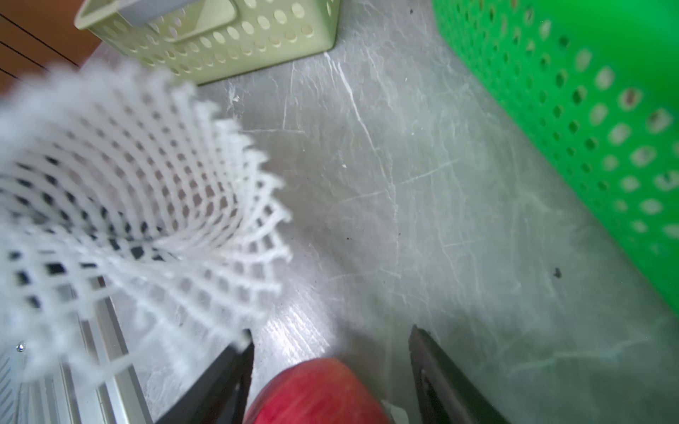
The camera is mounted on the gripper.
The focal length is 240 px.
Give me the depth of the pale-green holed bin at (x=213, y=40). Use millimeters.
Answer: From the lens, the pale-green holed bin at (x=213, y=40) is about 197 mm away.
The pale-green holed bin at (x=213, y=40), left or right of the fingertips, and how much? Use millimeters.
Answer: Compared with the fingertips, the pale-green holed bin at (x=213, y=40) sits off to the side by 101 mm left.
Which vertical adjustment, up or down in the camera picture, aims the jaws straight at the pale-green holed bin at (x=213, y=40)?
Answer: As shown by the wrist cam, the gripper reaches the pale-green holed bin at (x=213, y=40) in aim by moving up.
